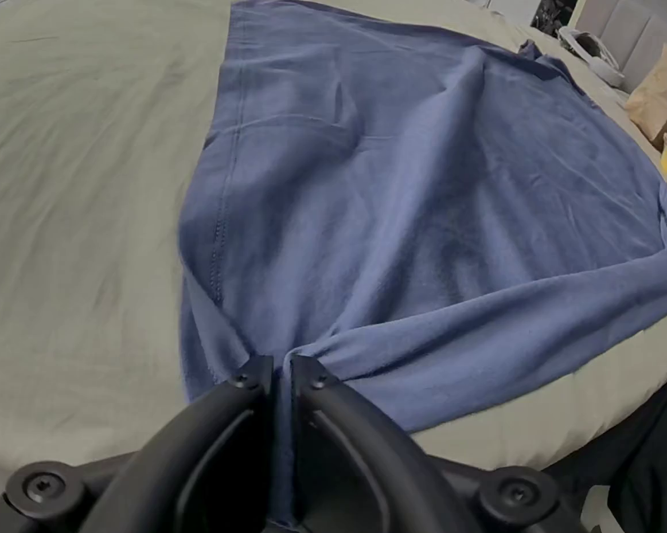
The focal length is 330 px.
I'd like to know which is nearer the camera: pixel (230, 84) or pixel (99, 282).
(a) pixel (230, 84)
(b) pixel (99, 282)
(b) pixel (99, 282)
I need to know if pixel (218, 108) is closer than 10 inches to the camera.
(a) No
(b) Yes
(b) Yes
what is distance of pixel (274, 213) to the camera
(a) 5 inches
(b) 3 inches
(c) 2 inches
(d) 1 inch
(a) 5 inches
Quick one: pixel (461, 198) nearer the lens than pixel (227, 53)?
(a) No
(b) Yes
(b) Yes
